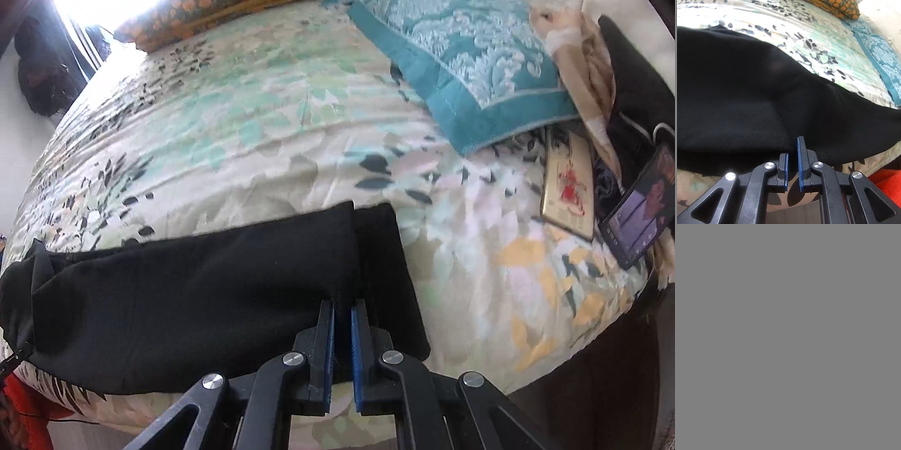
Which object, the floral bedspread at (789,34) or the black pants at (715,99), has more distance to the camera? The floral bedspread
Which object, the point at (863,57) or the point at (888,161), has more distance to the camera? The point at (863,57)
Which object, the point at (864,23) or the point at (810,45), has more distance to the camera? The point at (864,23)
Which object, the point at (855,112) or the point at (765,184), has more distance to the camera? The point at (855,112)
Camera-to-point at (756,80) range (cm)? Around 16.1 centimetres
